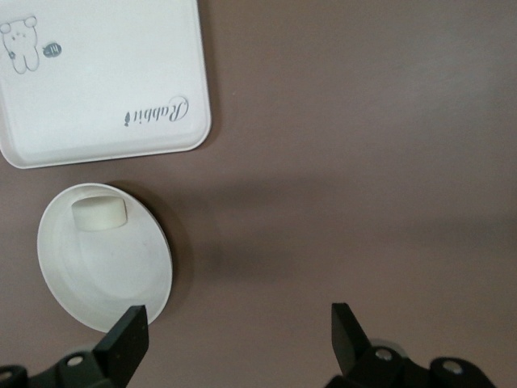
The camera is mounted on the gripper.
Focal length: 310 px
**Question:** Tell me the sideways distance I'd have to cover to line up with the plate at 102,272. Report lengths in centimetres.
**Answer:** 19.3 centimetres left.

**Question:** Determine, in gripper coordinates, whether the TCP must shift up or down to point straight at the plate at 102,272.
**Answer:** Down.

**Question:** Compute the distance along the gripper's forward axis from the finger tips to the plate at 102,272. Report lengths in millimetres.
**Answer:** 238 millimetres forward.

